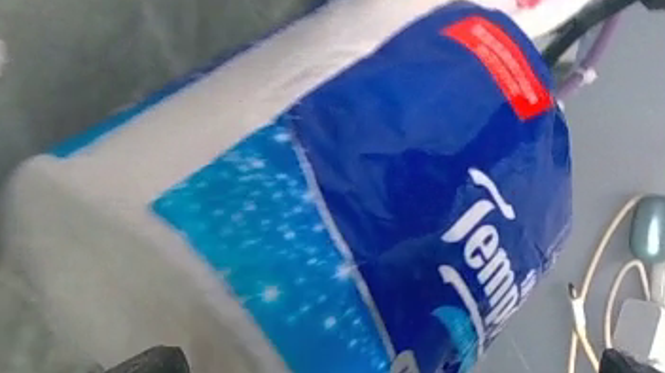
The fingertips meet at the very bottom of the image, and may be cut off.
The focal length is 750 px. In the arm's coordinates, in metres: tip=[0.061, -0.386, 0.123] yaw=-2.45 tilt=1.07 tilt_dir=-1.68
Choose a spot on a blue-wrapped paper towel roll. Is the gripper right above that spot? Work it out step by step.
Blue-wrapped paper towel roll: at (326, 214)
Going straight down, the gripper lands at: (373, 355)
Gap right in the picture ~ -0.004 m
Gap up in the picture ~ 0.029 m
Picture right, in the arm's axes = (cos(yaw), sin(yaw)) = (cos(-2.45), sin(-2.45)) = (-0.770, -0.638)
Picture up, in the arm's axes = (-sin(yaw), cos(yaw)) = (0.638, -0.770)
Move = gap right * picture right + gap up * picture up = -0.004 * (-0.770, -0.638) + 0.029 * (0.638, -0.770) = (0.022, -0.020) m
Goal = tip + move = (0.061, -0.386) + (0.022, -0.020) = (0.083, -0.406) m
Distance to move = sqrt(0.022**2 + (-0.020)**2) = 0.030 m
Lined up (within 0.02 m)? 0.030 >= 0.02, so no
